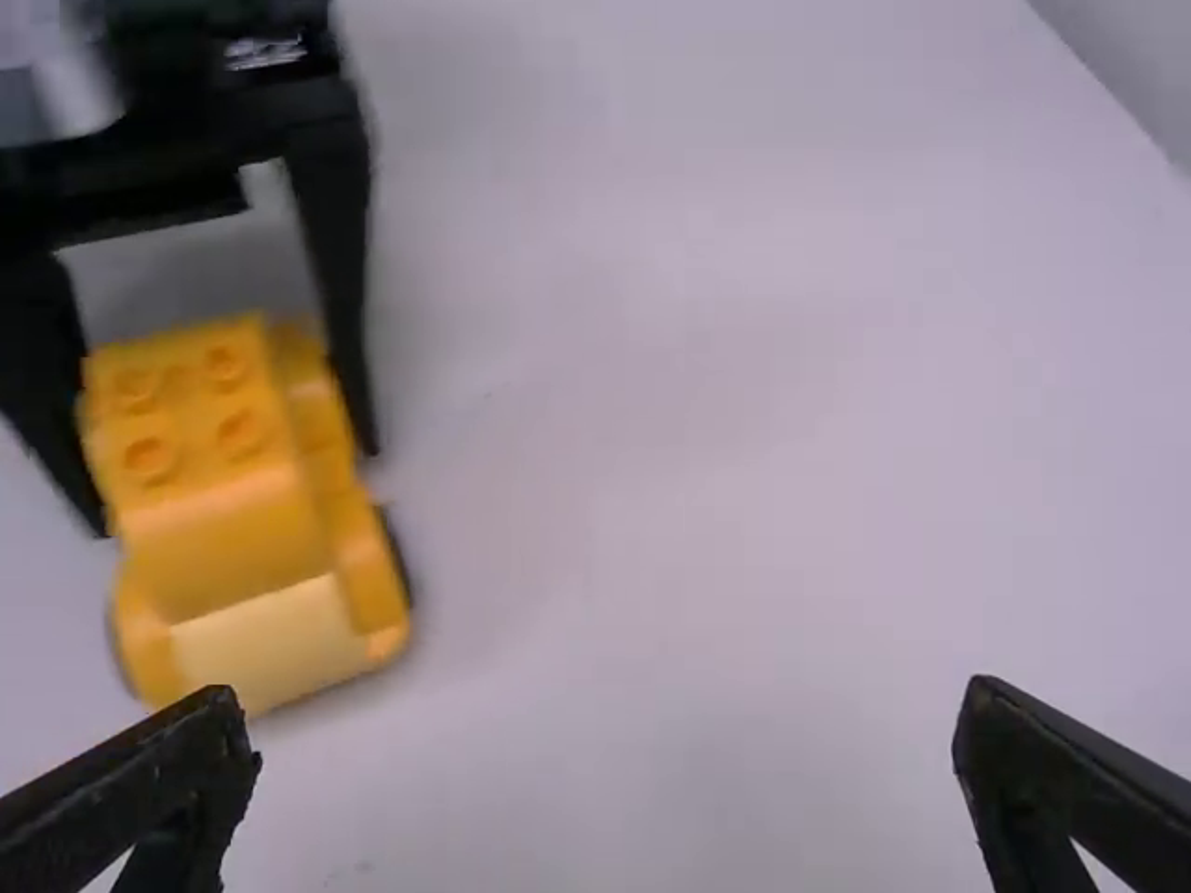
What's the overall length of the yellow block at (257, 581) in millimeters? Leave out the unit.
83
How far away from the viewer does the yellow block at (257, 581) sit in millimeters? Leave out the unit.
146
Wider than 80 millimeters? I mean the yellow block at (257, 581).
No
